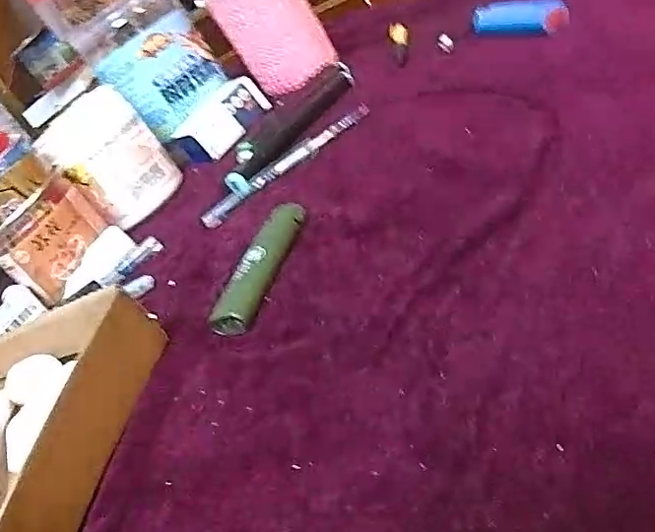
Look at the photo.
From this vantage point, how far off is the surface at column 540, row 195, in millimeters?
237
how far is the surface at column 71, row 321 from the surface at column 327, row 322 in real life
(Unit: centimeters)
13.8
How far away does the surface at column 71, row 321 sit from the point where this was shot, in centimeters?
28.6
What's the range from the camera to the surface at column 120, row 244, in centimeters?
40.6
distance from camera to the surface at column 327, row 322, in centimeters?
23.7
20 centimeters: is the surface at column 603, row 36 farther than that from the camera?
Yes.
